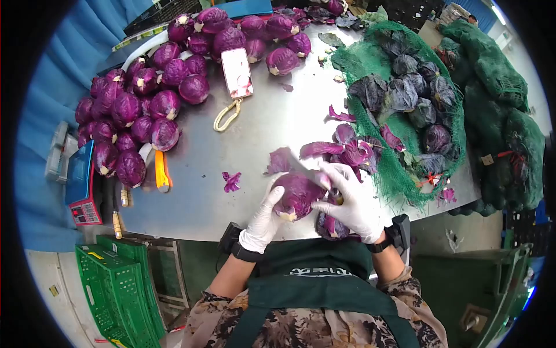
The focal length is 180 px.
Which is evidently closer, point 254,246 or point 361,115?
point 254,246

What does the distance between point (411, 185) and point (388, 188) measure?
0.237 feet

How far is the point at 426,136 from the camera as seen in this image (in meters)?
0.457

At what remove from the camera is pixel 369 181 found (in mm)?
454

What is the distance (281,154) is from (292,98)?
7.37 inches

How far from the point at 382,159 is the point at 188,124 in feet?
1.898

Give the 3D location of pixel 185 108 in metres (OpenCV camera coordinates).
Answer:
(-0.333, -0.218, 0.487)

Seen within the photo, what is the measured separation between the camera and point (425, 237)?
1.118 m

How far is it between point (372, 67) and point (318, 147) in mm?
443

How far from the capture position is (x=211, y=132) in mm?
468

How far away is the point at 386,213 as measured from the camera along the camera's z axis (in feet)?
1.392

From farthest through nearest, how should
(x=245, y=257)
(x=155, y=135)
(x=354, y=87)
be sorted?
(x=354, y=87) → (x=155, y=135) → (x=245, y=257)

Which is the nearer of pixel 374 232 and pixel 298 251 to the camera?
pixel 374 232

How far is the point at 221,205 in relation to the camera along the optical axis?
42.4 cm

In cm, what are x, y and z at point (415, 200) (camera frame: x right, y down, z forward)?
(34.6, 6.7, 38.1)

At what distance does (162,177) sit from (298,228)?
399mm

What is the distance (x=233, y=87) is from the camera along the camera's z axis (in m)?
0.462

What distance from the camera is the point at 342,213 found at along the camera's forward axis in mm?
285

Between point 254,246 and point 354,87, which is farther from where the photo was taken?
point 354,87

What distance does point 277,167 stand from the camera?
1.461ft

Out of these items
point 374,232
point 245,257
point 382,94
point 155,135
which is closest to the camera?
point 374,232

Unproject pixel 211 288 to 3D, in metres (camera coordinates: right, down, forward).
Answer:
(-0.152, 0.231, 0.285)

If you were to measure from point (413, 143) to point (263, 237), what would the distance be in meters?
0.545
